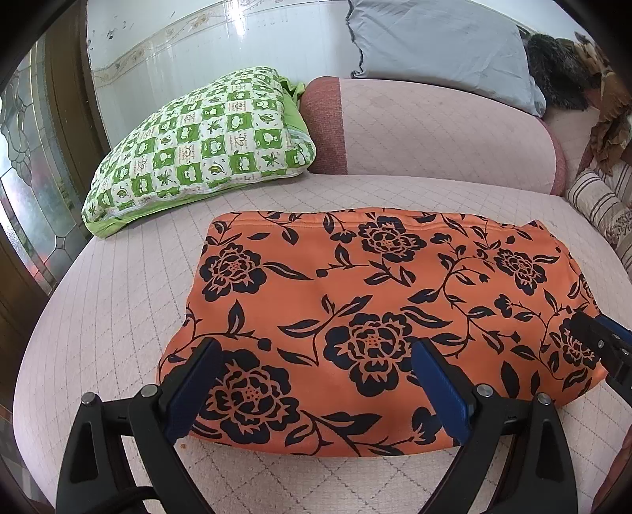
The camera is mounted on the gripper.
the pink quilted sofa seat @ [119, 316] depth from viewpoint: 23.3cm
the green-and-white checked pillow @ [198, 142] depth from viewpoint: 33.7cm
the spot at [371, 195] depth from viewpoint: 38.6cm
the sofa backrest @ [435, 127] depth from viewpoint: 40.8cm
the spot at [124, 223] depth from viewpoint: 37.7cm
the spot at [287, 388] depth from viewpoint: 14.9cm
